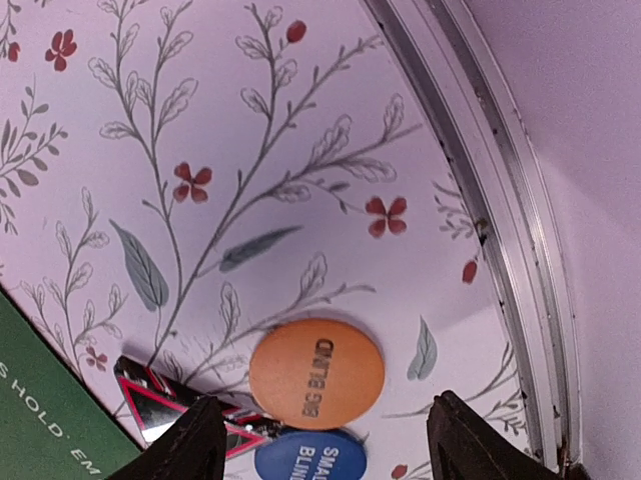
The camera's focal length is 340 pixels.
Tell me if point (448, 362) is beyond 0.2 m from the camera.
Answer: no
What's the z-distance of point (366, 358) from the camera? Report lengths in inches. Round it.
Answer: It's about 4 in away.
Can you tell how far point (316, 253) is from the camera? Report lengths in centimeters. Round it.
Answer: It's roughly 11 cm from the lens.
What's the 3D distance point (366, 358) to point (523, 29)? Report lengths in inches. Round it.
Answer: That's roughly 6 in.
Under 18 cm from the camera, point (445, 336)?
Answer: yes
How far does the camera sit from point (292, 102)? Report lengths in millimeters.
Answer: 97 mm.
